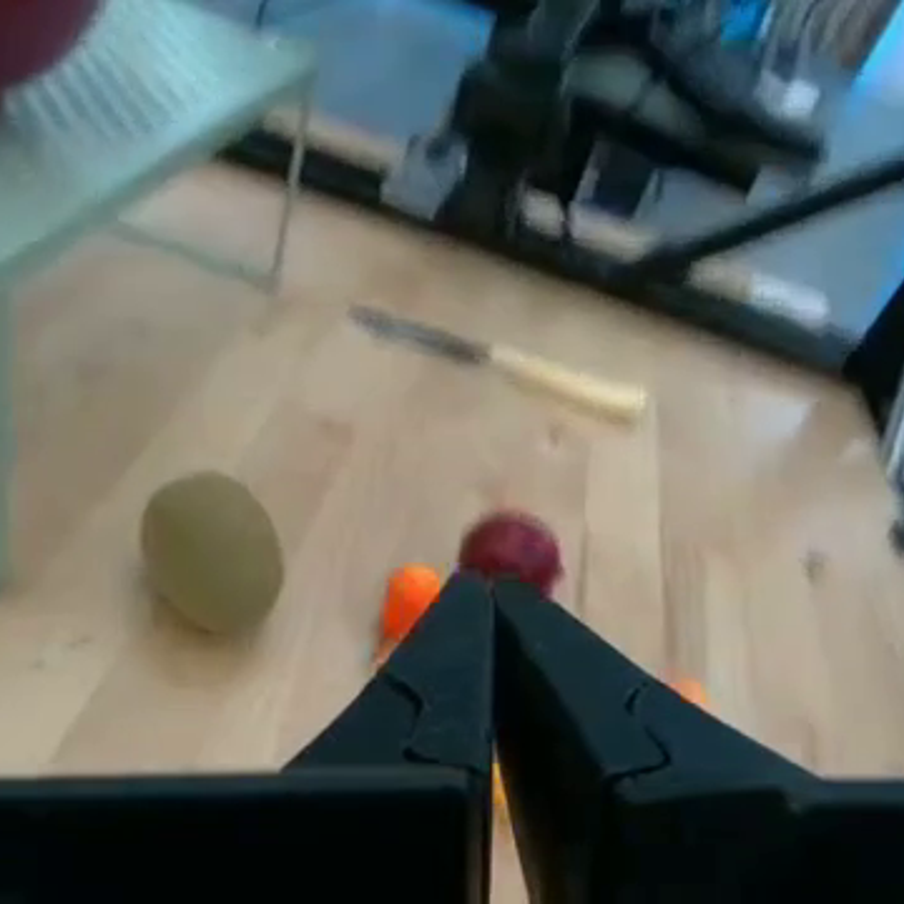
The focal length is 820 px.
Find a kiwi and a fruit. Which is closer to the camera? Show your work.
Kiwi: at (212, 548), depth ≈ 32.4 cm
Fruit: at (508, 548), depth ≈ 36.9 cm
Compare the depths: 32.4 < 36.9
Answer: kiwi
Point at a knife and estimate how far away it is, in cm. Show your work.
Position in the image: (608, 398)
Endpoints: (356, 319), (644, 407)
Size in the image = √((644 − 356)² + (407 − 319)²) = 301 px
Physical size ≈ 20.6 cm
Distance from the camera = focal length × physical size / size in the image = 820 × 20.6 / 301 = 56.1 cm
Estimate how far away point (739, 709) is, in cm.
38.8
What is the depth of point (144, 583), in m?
0.351
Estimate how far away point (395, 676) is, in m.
0.075
